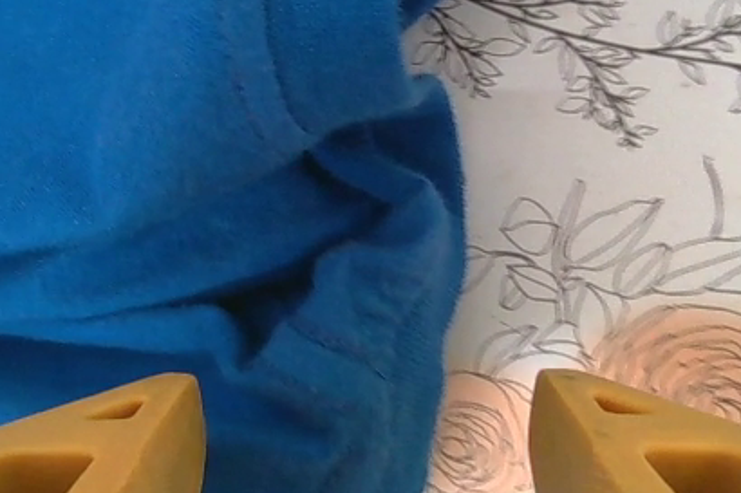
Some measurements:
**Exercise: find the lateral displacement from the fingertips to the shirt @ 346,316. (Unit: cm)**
Left 0.3 cm.

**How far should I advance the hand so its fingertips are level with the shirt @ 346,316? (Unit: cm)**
About 1.7 cm.

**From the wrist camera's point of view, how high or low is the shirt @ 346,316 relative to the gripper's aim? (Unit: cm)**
Up 0.2 cm.

